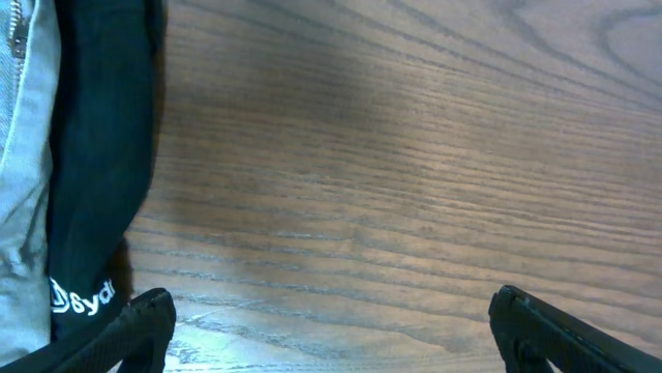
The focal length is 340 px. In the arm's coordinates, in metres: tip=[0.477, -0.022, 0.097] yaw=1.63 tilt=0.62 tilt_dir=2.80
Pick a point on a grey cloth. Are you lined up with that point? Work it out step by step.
Grey cloth: pixel (26, 93)
Going straight down, the gripper lands at: (283, 264)
Offset right in the image ≈ -0.113 m
Offset up in the image ≈ 0.076 m
Image right, in the arm's axes = (cos(yaw), sin(yaw)) = (cos(1.63), sin(1.63)) = (-0.059, 0.998)
Image up, in the arm's axes = (-sin(yaw), cos(yaw)) = (-0.998, -0.059)
Move = offset right * image right + offset up * image up = -0.113 * (-0.059, 0.998) + 0.076 * (-0.998, -0.059) = (-0.069, -0.117) m
Target = tip + move = (0.477, -0.022) + (-0.069, -0.117) = (0.408, -0.139) m
Distance to move = sqrt((-0.069)^2 + (-0.117)^2) = 0.136 m
Lined up (within 0.02 m)? 0.136 >= 0.02, so no
